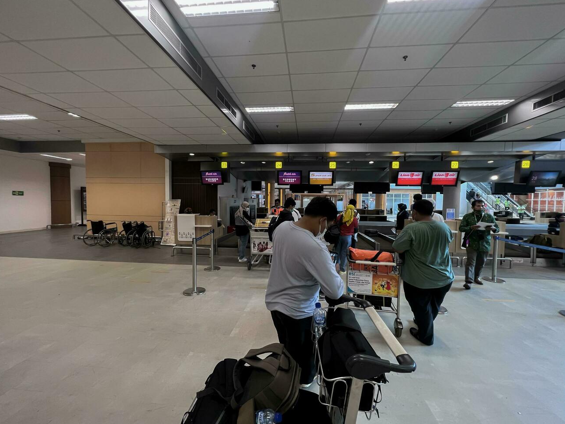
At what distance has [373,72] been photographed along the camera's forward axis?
13.5ft

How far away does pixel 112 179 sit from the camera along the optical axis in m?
10.1

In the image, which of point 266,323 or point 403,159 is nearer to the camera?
point 266,323

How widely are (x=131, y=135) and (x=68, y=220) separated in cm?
1063

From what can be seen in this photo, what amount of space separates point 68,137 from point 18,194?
253 inches

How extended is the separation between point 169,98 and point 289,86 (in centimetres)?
232

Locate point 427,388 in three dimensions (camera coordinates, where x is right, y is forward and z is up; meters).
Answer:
(1.32, 2.17, -1.61)

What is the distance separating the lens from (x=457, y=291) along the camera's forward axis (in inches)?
180

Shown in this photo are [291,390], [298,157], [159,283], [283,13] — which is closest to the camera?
[291,390]

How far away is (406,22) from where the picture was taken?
2.97m

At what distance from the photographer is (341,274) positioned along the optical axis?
525 centimetres

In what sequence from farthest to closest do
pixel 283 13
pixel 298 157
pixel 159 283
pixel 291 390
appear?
pixel 298 157
pixel 159 283
pixel 283 13
pixel 291 390

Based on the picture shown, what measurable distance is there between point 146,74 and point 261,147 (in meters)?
4.92

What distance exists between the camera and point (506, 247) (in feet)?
23.8

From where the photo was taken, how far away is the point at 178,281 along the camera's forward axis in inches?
195

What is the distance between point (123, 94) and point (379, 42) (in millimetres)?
4422

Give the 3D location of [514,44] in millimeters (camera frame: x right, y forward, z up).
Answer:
(3241, 3299, 2338)

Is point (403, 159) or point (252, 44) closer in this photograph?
point (252, 44)

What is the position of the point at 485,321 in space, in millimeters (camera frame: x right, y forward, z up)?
(2905, 3401, -1567)

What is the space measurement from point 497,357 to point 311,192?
28.0ft

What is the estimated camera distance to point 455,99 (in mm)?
5155

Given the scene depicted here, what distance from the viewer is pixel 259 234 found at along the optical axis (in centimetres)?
583

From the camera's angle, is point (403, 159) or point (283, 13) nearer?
point (283, 13)
